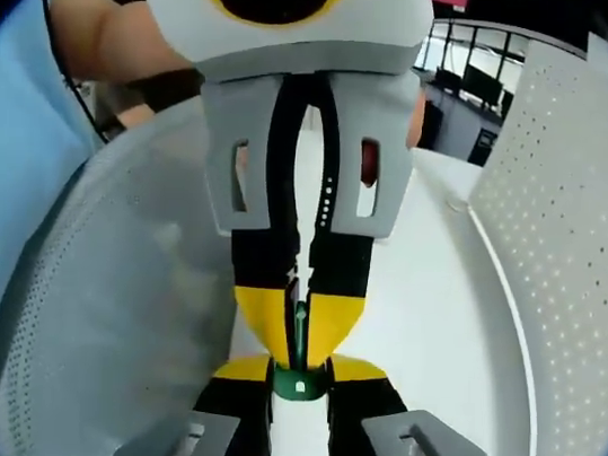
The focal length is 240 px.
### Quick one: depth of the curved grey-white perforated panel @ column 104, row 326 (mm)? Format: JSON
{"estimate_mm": 114}

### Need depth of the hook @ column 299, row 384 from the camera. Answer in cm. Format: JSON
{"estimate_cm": 9.2}

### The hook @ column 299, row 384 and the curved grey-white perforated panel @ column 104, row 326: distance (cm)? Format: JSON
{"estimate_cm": 14.2}

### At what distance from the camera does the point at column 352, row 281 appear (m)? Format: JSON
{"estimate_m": 0.081}

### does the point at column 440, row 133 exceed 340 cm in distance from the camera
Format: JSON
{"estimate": false}

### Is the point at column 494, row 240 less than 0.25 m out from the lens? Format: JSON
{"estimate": false}

